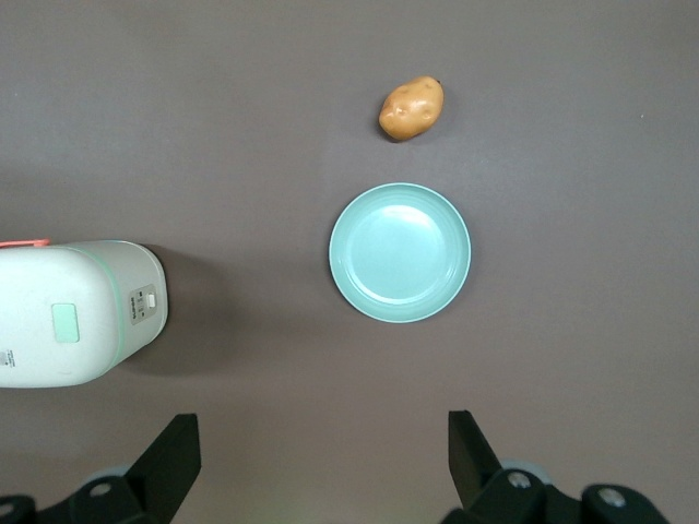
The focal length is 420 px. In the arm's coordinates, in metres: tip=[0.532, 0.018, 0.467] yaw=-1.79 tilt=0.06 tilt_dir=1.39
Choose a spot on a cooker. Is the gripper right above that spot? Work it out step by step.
Cooker: pixel (78, 317)
Going straight down, the gripper lands at: (366, 257)
Error right in the image ≈ -0.311 m
Error up in the image ≈ -0.039 m
Image right, in the arm's axes = (cos(yaw), sin(yaw)) = (cos(-1.79), sin(-1.79)) = (-0.217, -0.976)
Image up, in the arm's axes = (-sin(yaw), cos(yaw)) = (0.976, -0.217)
Move = error right * image right + error up * image up = -0.311 * (-0.217, -0.976) + (-0.039) * (0.976, -0.217) = (0.029, 0.312) m
Target = tip + move = (0.532, 0.018) + (0.029, 0.312) = (0.561, 0.330) m
Distance to move = sqrt(0.029^2 + 0.312^2) = 0.313 m
Lined up (within 0.02 m)? 0.313 >= 0.02, so no
